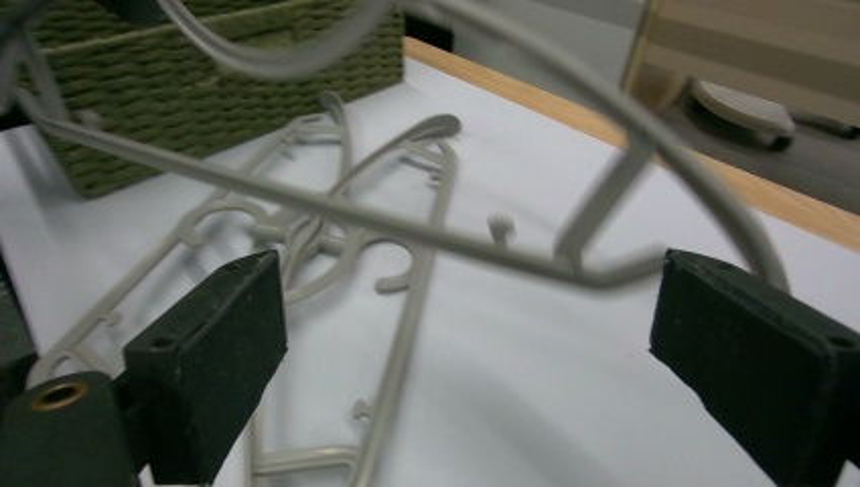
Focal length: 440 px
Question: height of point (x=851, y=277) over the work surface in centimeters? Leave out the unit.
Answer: 0.0

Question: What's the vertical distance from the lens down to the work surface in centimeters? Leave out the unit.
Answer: 24.5

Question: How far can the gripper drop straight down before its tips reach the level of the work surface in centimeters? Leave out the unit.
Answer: 16.2

